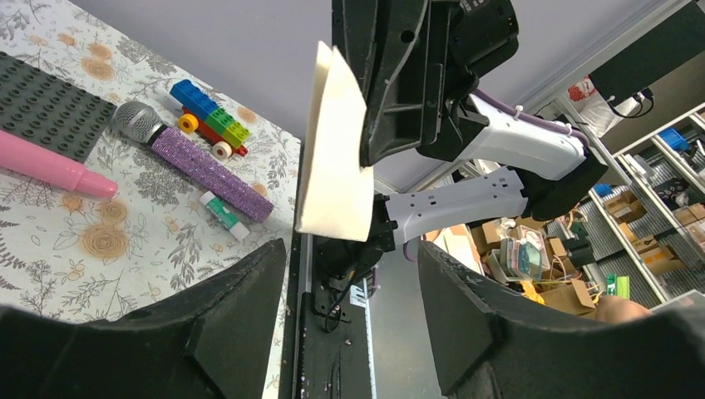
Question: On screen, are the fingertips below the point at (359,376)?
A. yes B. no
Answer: B.

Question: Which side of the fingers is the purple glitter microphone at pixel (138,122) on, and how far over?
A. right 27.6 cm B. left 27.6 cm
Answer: B.

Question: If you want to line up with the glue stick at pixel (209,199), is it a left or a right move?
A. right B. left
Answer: B.

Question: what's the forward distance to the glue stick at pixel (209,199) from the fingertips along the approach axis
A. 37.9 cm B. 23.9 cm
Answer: B.

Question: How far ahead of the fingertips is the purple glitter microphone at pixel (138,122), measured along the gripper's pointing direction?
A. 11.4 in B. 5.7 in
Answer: A.

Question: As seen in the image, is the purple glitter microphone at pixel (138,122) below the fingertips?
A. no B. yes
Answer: A.

